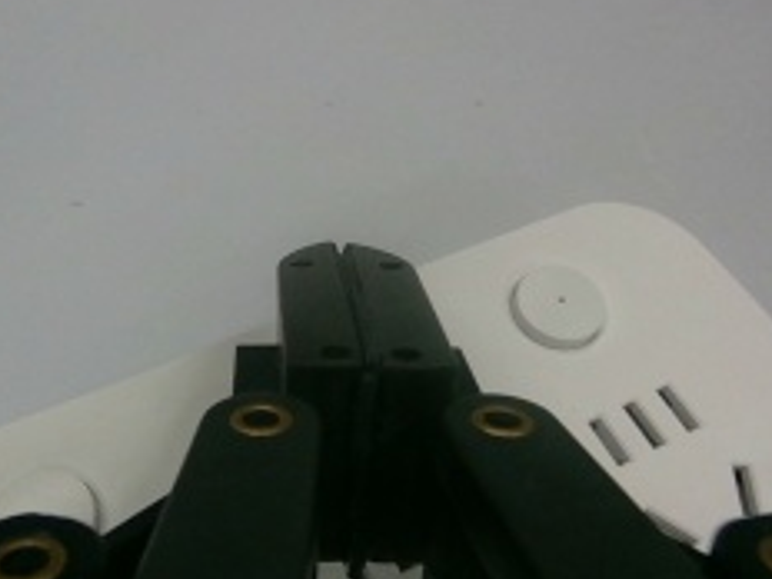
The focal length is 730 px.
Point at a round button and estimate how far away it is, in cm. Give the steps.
Position in the image: (557, 307)
Edges: (510, 307), (603, 307)
Size in pixels = 603 − 510 = 93 px
Physical size ≈ 1.5 cm
Depth = focal length × physical size / size in pixels = 730 × 1.5 / 93 = 11.8 cm
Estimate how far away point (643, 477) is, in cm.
10.4
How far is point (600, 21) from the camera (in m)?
0.202
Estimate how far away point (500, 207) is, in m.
0.168
